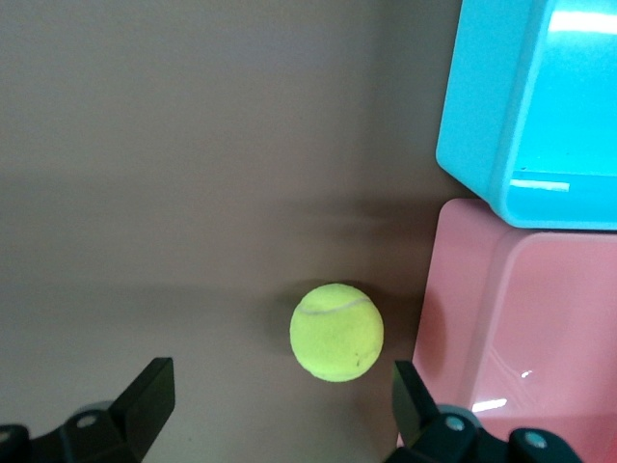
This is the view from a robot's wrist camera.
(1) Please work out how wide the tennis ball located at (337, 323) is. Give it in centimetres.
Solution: To grasp the tennis ball located at (337, 323), the gripper must open about 6.1 cm.
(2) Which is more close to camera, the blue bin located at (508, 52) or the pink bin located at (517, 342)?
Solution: Of the blue bin located at (508, 52) and the pink bin located at (517, 342), the one in front from the camera's view is the blue bin.
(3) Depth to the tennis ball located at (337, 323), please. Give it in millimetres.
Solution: In camera coordinates, the tennis ball located at (337, 323) has a depth of 235 mm.
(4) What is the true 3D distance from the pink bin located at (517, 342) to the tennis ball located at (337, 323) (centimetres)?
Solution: The Euclidean distance from the pink bin located at (517, 342) to the tennis ball located at (337, 323) measures 17.4 cm.
